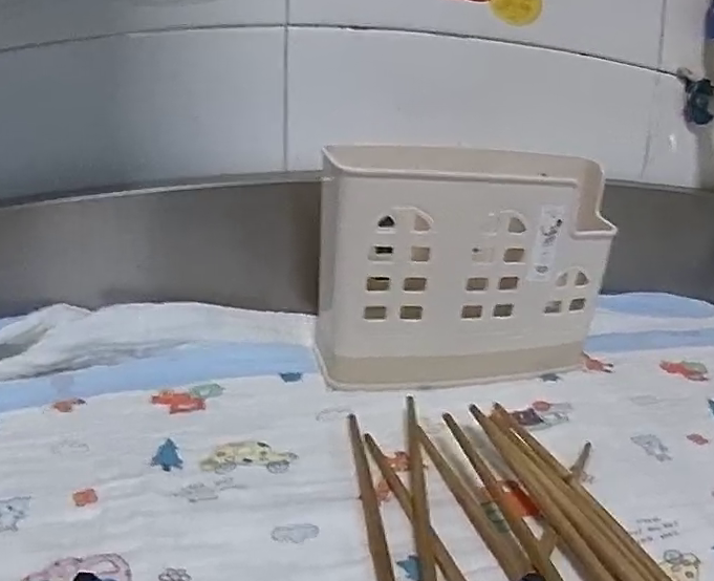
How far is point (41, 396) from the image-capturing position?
1.230 feet

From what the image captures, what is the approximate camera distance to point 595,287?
1.408 ft

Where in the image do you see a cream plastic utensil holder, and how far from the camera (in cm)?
[457, 267], 38.5 cm

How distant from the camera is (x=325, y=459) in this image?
0.34 metres

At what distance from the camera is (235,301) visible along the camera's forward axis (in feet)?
1.50

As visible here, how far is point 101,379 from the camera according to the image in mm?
394

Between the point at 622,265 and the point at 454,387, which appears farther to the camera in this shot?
the point at 622,265

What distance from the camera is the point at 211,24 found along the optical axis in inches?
16.09

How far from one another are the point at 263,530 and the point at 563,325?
253mm

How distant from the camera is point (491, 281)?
0.40m

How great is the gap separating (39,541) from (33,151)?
0.27 m

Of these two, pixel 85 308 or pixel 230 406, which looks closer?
pixel 230 406

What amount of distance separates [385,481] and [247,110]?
0.884 ft

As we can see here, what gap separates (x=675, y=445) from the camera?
0.37 meters

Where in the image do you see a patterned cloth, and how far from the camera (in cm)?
(116, 535), 27.2 cm

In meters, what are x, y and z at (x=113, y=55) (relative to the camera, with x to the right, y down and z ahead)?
(-0.158, -0.165, 0.396)

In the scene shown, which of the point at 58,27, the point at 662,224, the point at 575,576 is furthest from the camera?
the point at 662,224

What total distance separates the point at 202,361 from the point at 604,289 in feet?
1.20

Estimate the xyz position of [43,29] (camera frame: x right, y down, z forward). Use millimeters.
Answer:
(-201, -184, 373)
